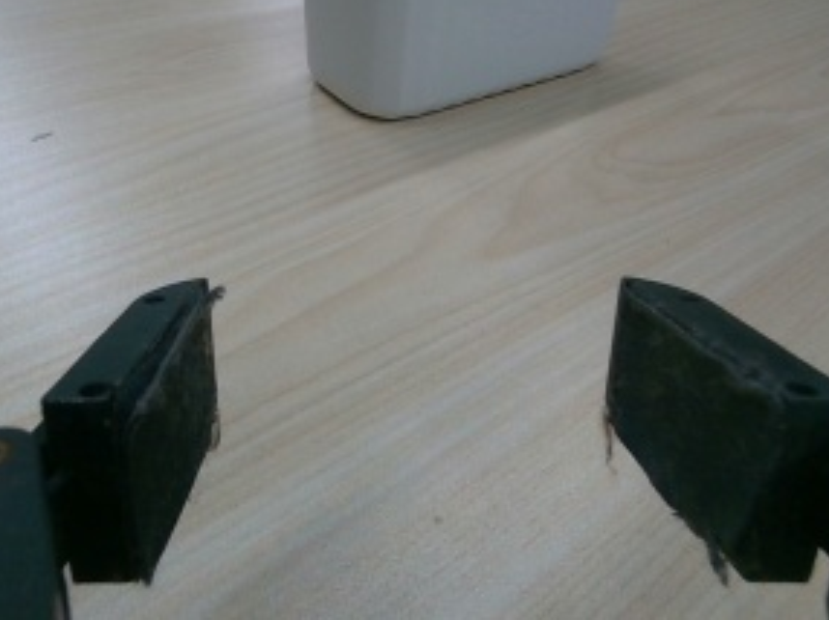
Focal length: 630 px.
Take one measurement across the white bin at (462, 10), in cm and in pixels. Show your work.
True size ≈ 13.9 cm
Edges: (308, 21), (610, 21)
Apparent size = 610 - 308 = 302 px
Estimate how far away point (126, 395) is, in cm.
6.8
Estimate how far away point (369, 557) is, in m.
0.123
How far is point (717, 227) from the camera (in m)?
0.213
